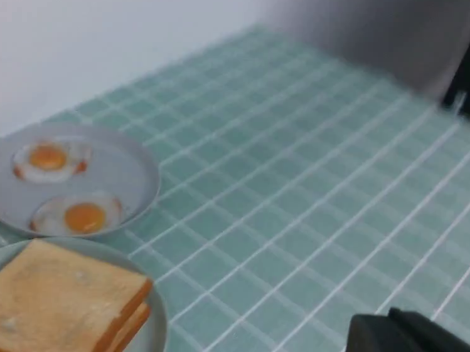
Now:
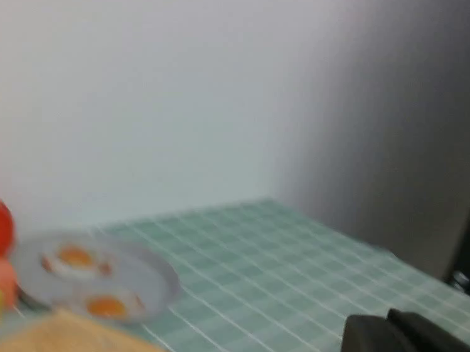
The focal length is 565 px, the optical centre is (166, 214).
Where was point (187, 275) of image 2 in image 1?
[169, 157]
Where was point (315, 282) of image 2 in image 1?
[307, 138]
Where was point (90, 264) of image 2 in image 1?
[64, 164]
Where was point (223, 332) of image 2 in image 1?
[208, 221]
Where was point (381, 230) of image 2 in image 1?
[389, 29]
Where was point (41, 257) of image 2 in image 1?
[12, 166]
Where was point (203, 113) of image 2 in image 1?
out of view
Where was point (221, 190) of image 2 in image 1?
[202, 34]
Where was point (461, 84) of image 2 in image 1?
out of view
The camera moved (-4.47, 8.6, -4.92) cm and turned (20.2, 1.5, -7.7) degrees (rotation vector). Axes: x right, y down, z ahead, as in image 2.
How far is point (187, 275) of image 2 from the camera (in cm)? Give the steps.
In image 1: (169, 157)
Lens distortion: small
With the camera's turn undone = (169, 157) rotated by (-20.2, -1.5, 7.7) degrees = (148, 359)
Parallax in y = 359 - 275 = 84 px
Pixels from centre = 359 - 214 = 145 px
Depth = (focal length · move down - pixels from centre · move ahead) / parallax = (565 · 8.6 - 145 · (-4.92)) / 84 = (4859 - (-713.4)) / 84 = 5572.4 / 84 = 66.3 cm
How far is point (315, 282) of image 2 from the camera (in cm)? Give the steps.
In image 1: (307, 138)
Lens distortion: small
With the camera's turn undone = (307, 138) rotated by (-20.2, -1.5, 7.7) degrees = (289, 358)
Parallax in y = 358 - 282 = 76 px
Pixels from centre = 358 - 214 = 144 px
Depth = (focal length · move down - pixels from centre · move ahead) / parallax = (565 · 8.6 - 144 · (-4.92)) / 76 = (4859 - (-708.48)) / 76 = 5567.48 / 76 = 73.3 cm
